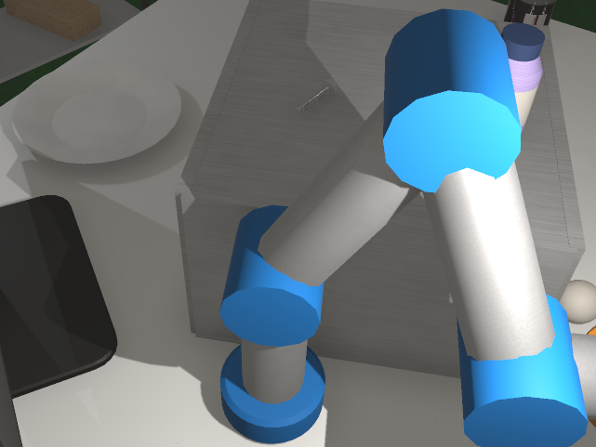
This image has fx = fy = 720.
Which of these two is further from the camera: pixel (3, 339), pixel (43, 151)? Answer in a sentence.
Comparing pixel (3, 339) with pixel (43, 151), the object at greater depth is pixel (43, 151).
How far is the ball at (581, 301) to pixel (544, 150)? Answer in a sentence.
A string stretched from the ball at (581, 301) to pixel (544, 150) would measure 6.3 in.
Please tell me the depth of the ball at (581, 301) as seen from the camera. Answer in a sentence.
By my estimate, the ball at (581, 301) is 25.2 in from the camera.
